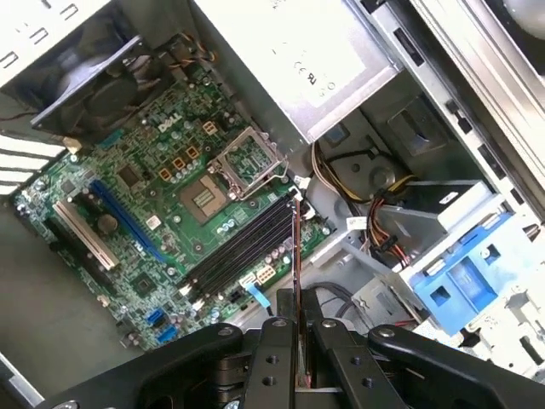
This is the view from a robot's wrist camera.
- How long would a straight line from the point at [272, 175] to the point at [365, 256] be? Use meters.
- 0.127 m.
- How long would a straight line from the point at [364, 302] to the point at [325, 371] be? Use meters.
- 0.250 m.
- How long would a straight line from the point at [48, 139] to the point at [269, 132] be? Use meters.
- 0.203 m.
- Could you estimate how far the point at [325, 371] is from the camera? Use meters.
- 0.098 m.
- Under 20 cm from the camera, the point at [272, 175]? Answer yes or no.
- No.
